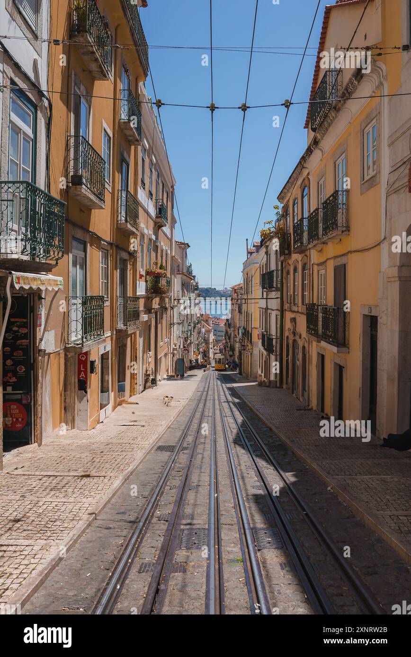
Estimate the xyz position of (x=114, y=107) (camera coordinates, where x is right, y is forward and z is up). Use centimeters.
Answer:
(-305, 1563, 742)

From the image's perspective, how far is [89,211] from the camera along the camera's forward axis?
13.0 meters

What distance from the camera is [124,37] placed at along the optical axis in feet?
53.7

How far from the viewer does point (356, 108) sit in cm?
1274

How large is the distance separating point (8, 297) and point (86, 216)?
21.7ft

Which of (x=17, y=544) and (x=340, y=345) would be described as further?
(x=340, y=345)

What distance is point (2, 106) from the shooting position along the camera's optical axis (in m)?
7.70

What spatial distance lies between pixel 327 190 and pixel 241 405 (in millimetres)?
9604

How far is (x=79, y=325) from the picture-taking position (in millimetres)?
11992

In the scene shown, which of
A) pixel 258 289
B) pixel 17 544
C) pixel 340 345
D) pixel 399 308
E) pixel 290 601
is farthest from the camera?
pixel 258 289

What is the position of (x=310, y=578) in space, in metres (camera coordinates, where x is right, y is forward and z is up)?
(1.11, 4.95, -2.66)

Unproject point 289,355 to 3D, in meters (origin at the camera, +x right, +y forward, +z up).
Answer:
(4.49, 25.09, -1.46)

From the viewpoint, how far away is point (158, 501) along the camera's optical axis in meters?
7.38

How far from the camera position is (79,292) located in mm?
12438

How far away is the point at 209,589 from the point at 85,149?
33.9ft

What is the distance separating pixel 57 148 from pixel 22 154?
1.66 m

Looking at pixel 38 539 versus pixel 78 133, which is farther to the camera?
pixel 78 133

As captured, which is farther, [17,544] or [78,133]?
[78,133]

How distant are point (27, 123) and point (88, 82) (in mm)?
4358

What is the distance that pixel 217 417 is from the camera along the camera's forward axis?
1700 centimetres

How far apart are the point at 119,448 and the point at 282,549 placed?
5.71 m

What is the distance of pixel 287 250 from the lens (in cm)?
2420

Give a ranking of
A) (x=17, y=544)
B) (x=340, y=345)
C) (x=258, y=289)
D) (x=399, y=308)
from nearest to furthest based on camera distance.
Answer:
(x=17, y=544), (x=399, y=308), (x=340, y=345), (x=258, y=289)
